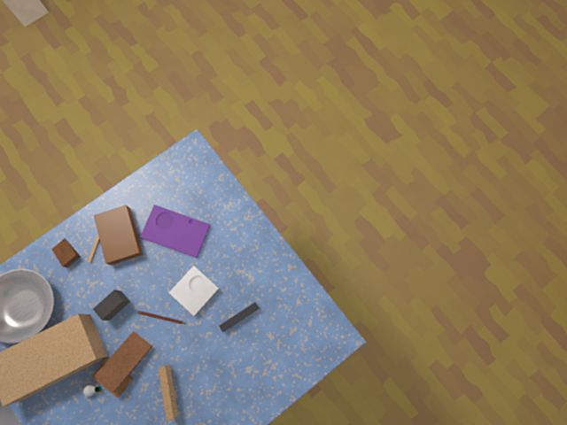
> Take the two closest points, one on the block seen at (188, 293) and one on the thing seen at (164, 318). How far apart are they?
2.7 centimetres
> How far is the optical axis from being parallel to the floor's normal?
14°
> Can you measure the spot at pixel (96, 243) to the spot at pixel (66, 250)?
7.3 centimetres
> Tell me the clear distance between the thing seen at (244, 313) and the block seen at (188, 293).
6.0 centimetres
